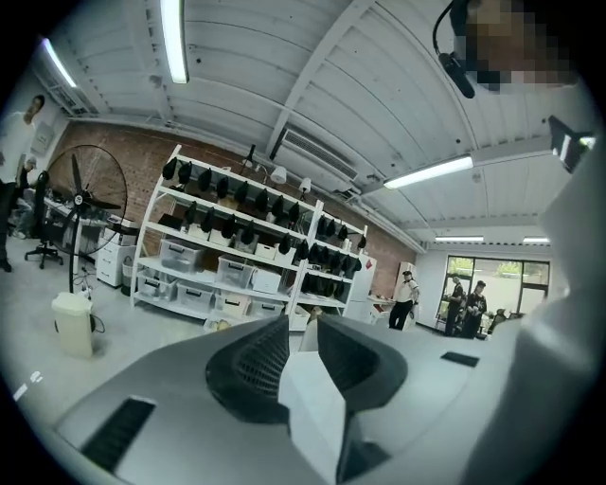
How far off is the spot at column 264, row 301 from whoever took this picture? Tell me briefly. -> 191 centimeters or so.
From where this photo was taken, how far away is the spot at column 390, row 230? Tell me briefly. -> The depth is 394 centimeters.
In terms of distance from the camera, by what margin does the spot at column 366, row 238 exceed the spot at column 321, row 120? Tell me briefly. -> It's 206 centimeters farther away.
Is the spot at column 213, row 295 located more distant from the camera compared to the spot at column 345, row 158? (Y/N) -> N
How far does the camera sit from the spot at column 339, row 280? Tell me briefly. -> Depth: 240 centimeters.
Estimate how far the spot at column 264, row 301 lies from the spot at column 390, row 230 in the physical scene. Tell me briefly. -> I get 395 centimeters.
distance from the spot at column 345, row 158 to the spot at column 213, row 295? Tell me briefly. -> I'd say 308 centimeters.
